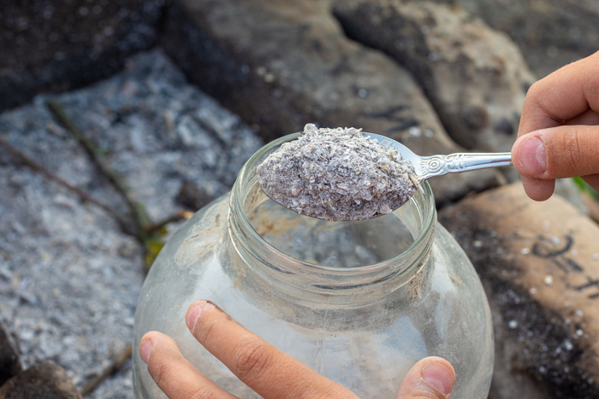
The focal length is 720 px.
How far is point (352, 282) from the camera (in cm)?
27.1
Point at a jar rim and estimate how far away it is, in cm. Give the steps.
Position in the image: (322, 267)
Edge pixels: (231, 196), (428, 238)
Size in pixels = √((428 − 231)² + (238 − 196)²) = 201 px
Physical size ≈ 8.1 cm
Distance = focal length × physical size / size in pixels = 720 × 8.1 / 201 = 29.0 cm
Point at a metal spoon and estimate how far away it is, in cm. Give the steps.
Position in the image: (439, 162)
Edge pixels: (264, 191), (511, 161)
Size in pixels = √((511 − 264)² + (191 − 161)²) = 249 px
Physical size ≈ 10.6 cm
Distance = focal length × physical size / size in pixels = 720 × 10.6 / 249 = 30.7 cm
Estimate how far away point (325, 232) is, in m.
0.356
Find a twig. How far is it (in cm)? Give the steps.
Position in the image: (102, 167)
Edge pixels: (52, 101), (145, 237)
Size in pixels = √((145 − 52)² + (237 − 101)²) = 165 px
Physical size ≈ 13.0 cm
Distance = focal length × physical size / size in pixels = 720 × 13.0 / 165 = 56.7 cm
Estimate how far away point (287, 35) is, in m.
0.609
